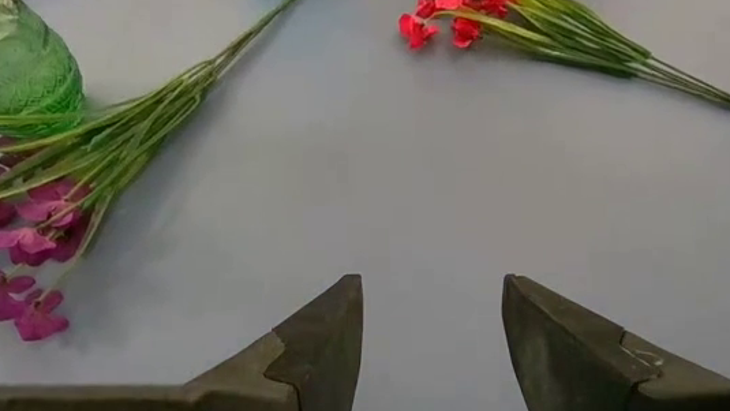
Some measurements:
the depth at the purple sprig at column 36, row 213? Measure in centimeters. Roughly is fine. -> 24 centimeters
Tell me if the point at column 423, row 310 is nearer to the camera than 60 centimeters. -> yes
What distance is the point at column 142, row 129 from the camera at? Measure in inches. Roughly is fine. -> 11 inches
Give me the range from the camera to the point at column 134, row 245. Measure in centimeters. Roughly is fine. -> 27 centimeters
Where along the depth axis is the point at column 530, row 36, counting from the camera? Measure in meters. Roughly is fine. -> 0.33 meters
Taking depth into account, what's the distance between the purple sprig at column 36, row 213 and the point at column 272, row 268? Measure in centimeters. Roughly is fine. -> 13 centimeters
